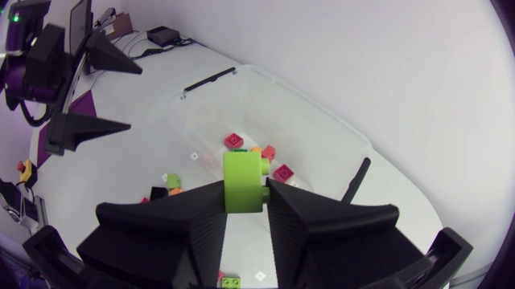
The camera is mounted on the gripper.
[request] What's the lime-green brick at pixel (240, 170)'s width? (Unit: inches)
[reply] 0.8 inches
[request] Which is closer to the camera if you compare the lime-green brick at pixel (240, 170) and the black clip handle at pixel (355, 181)?
[reply] the lime-green brick
[request] Tell me the distance from the camera to the container at pixel (323, 120). (Unit: inches)
[reply] 11.1 inches
